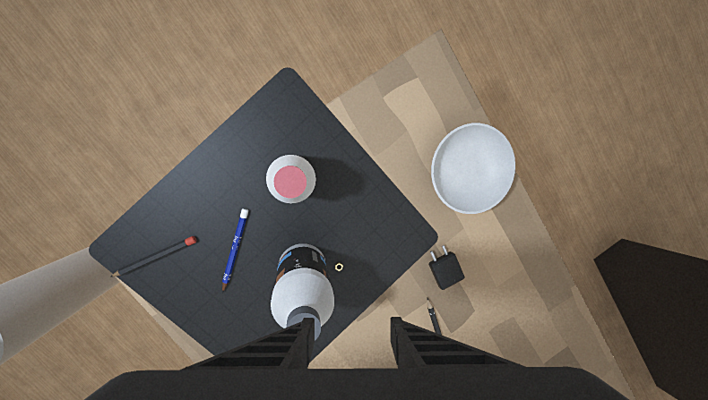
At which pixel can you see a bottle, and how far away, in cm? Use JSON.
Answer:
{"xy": [302, 288], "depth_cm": 29.7}

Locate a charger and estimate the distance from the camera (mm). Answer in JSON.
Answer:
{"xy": [446, 269], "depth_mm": 445}

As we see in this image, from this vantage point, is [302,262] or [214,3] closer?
[302,262]

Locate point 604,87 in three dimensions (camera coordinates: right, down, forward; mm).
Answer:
(993, -448, 1248)

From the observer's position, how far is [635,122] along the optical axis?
1.295 meters

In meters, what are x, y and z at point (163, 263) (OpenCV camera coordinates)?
(-0.243, 0.081, 0.390)

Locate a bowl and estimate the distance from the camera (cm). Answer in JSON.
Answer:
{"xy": [473, 168], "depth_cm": 44.2}

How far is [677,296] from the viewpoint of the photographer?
42.05 inches

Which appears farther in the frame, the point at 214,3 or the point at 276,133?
the point at 214,3

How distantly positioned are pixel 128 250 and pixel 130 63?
856 mm

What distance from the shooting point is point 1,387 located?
3.317 ft

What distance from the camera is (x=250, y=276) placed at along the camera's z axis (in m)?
0.411

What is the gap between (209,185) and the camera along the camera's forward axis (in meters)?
0.387

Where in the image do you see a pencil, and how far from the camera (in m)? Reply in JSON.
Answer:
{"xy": [235, 248], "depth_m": 0.395}

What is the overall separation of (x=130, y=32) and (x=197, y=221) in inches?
35.93

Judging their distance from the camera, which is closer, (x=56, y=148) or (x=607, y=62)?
(x=56, y=148)

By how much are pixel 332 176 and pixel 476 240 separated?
23.4cm

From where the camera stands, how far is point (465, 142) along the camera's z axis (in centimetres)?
43.2

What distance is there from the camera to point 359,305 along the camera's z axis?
44.4cm

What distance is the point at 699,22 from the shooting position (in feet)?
4.209

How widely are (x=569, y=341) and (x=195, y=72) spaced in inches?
46.27
